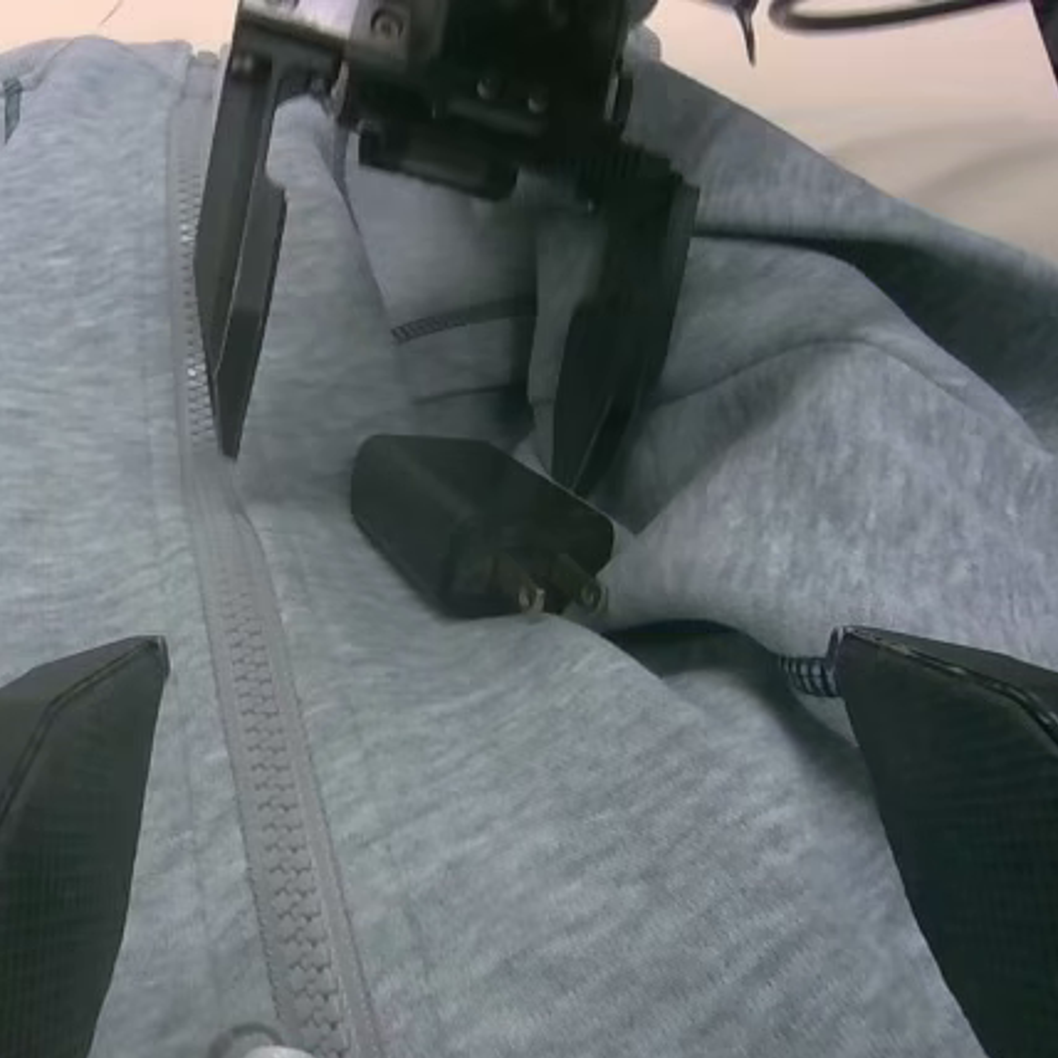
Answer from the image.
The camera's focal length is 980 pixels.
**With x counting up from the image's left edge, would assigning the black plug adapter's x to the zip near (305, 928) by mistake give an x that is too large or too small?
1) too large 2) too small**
1

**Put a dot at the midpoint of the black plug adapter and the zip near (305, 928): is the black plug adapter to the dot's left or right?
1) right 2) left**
1

